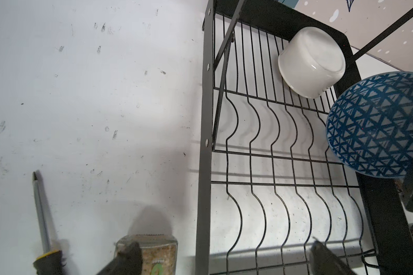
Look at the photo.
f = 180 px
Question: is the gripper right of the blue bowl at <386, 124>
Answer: no

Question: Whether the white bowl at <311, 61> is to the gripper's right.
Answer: yes

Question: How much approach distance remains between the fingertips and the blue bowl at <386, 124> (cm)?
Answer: approximately 14.1 cm

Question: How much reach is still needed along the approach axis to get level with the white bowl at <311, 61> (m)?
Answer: approximately 0.233 m

